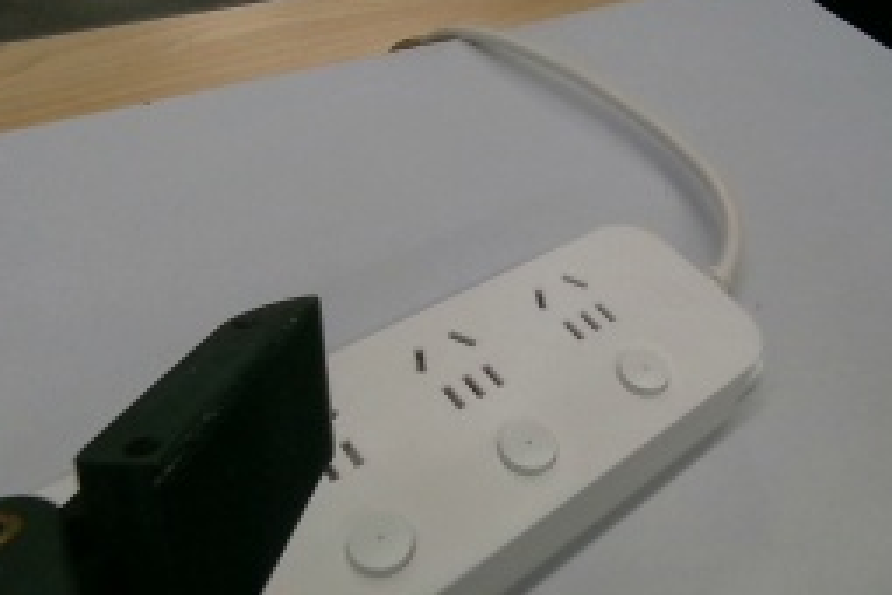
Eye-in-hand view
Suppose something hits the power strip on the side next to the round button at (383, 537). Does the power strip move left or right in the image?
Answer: right
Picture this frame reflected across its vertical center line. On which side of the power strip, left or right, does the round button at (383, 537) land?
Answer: right
